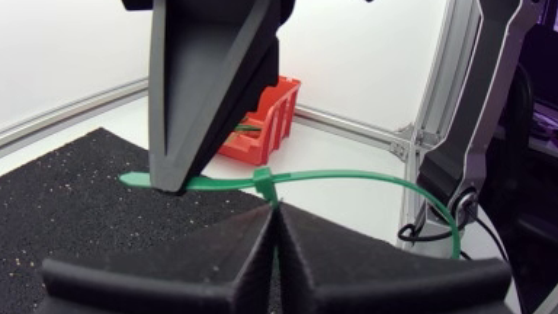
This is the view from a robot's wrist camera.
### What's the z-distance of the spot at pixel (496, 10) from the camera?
11 in, roughly.

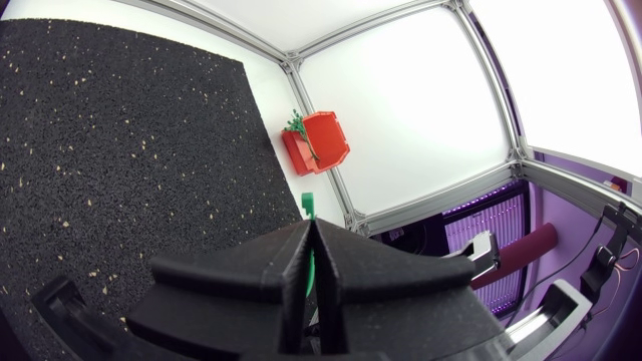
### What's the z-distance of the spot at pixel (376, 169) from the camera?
33 in, roughly.

